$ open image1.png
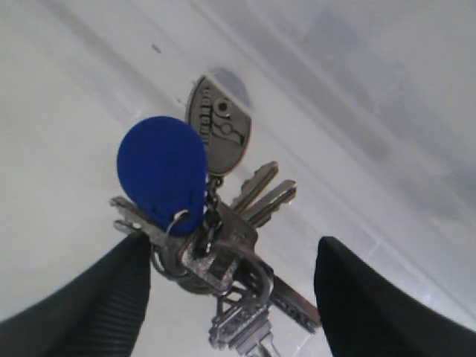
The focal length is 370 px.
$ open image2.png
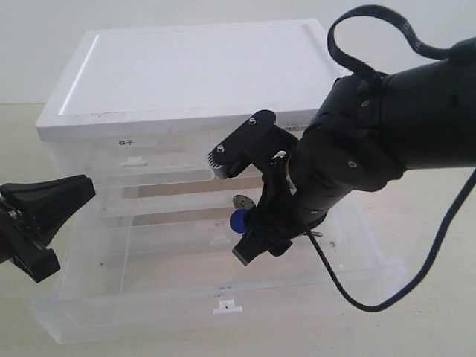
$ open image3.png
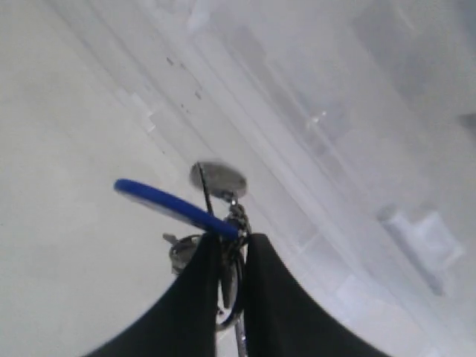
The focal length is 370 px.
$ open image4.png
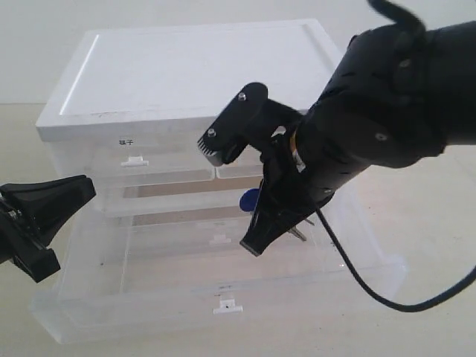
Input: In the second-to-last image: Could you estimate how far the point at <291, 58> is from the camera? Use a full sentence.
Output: Seen from the camera, the point at <291, 58> lies at a depth of 27.5 cm.
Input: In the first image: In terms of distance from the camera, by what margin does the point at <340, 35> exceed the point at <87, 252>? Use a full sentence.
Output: Subtracting the depth of the point at <87, 252> from that of the point at <340, 35> gives 4.2 cm.
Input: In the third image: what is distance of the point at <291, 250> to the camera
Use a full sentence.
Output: Relative to the camera, the point at <291, 250> sits at a depth of 26.7 cm.
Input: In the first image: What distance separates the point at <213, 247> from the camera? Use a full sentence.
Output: Seen from the camera, the point at <213, 247> lies at a depth of 11.4 cm.
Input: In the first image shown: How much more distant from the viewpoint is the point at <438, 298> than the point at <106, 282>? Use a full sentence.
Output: The distance from the camera to the point at <438, 298> exceeds that to the point at <106, 282> by 14.1 cm.
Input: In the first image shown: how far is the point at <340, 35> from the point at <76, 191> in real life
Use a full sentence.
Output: The real-world distance between the point at <76, 191> and the point at <340, 35> is approximately 17.7 cm.
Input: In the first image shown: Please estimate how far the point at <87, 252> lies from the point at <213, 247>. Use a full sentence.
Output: The estimated distance from the point at <213, 247> to the point at <87, 252> is 10.1 cm.
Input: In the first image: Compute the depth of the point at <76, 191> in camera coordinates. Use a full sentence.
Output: The estimated depth of the point at <76, 191> from the camera is 18.7 cm.
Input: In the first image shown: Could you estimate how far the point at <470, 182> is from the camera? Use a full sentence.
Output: The depth of the point at <470, 182> is 23.9 cm.
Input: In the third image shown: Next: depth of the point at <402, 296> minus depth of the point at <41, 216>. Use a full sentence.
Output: How much farther the point at <402, 296> is than the point at <41, 216> from the camera: 6.7 cm.
